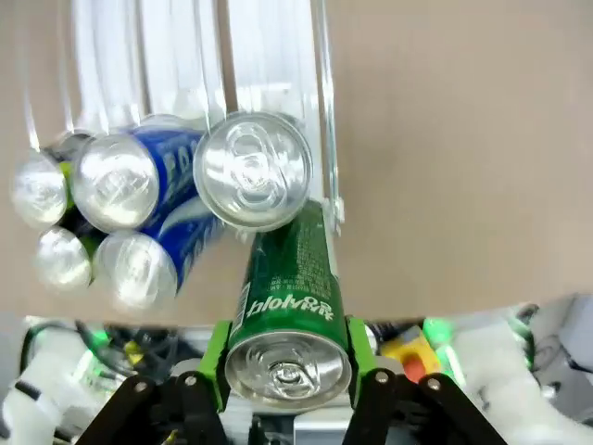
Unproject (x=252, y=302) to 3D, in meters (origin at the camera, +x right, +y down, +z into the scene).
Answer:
(-0.017, 0.028, 0.129)

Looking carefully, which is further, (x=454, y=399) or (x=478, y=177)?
(x=478, y=177)

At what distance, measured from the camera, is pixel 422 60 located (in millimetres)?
240

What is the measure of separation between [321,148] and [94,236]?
18.9cm

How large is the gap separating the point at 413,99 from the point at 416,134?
31mm

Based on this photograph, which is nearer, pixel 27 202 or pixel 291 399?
pixel 291 399

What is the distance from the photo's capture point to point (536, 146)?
0.264 m

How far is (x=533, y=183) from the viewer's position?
281 millimetres

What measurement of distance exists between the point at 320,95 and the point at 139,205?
6.77 inches

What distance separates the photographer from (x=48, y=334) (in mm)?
539

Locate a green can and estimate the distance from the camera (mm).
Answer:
(285,297), 125 mm

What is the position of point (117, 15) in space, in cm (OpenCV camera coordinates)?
(-15.7, -18.8, 22.1)

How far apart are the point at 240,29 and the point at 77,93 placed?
0.169 m

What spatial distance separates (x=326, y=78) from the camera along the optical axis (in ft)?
0.822

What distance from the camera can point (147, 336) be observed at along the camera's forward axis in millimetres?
548

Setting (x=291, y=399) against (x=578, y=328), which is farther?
(x=578, y=328)

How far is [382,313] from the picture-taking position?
34.9cm

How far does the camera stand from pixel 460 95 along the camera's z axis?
0.823ft
